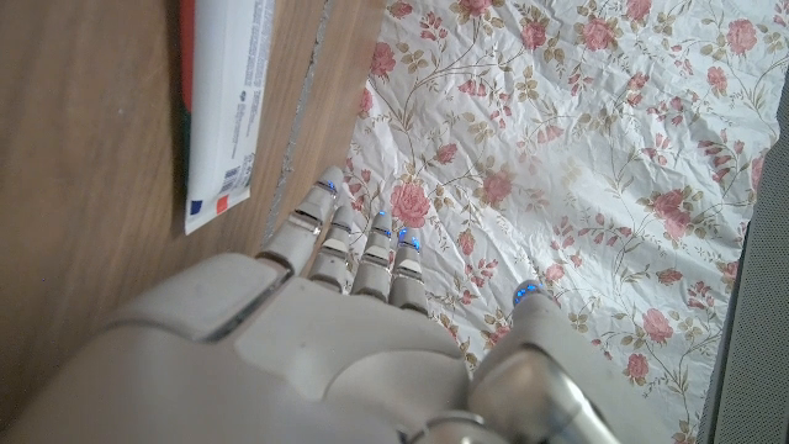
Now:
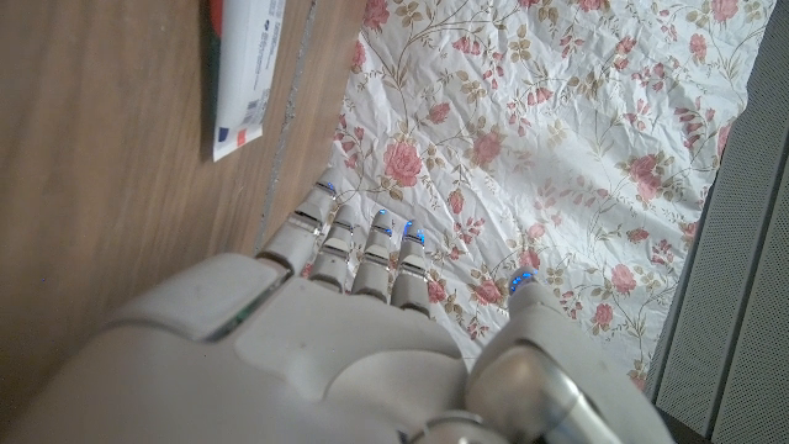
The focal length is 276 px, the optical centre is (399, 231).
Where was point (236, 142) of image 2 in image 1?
[215, 210]
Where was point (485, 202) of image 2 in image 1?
[497, 243]
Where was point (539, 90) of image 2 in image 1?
[549, 128]
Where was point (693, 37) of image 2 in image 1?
[710, 70]
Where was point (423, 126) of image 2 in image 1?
[430, 167]
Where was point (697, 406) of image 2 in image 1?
out of view
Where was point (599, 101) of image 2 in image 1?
[614, 137]
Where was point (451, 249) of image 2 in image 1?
[463, 293]
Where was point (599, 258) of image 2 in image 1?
[627, 302]
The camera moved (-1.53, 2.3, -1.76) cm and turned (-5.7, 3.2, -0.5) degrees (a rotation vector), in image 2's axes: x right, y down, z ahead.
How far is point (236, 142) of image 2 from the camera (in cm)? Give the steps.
In image 1: (215, 210)
Lens distortion: small
Corrected for the turn = (215, 210) rotated by (5.7, -3.2, 0.5) degrees = (189, 179)
Shift in x = 189 - 236 = -47 px
Pixels from centre = 189 - 399 = -210 px
Depth = (focal length * move right - pixels from centre * move ahead) / shift = (276 * (-1.53) - (-210) * (-1.76)) / (-47) = (-422.28 - 369.6) / (-47) = -791.88 / (-47) = 16.8 cm
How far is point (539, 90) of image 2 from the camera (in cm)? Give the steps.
In image 1: (549, 128)
Lens distortion: small, but non-square pixels can throw off triangulation
Estimated depth ≈ 55.3 cm
